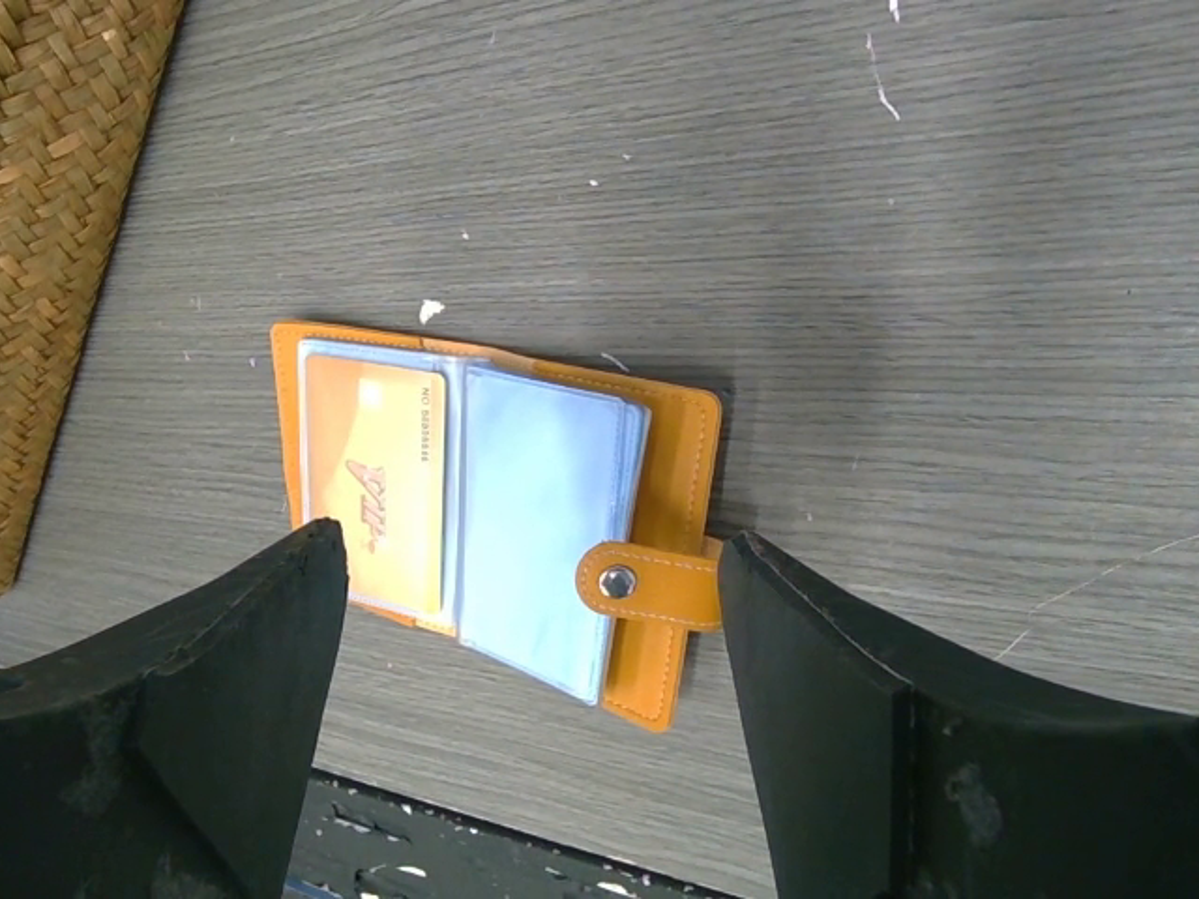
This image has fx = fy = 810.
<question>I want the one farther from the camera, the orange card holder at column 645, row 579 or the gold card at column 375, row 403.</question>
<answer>the gold card</answer>
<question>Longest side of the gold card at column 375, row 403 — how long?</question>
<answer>86 millimetres</answer>
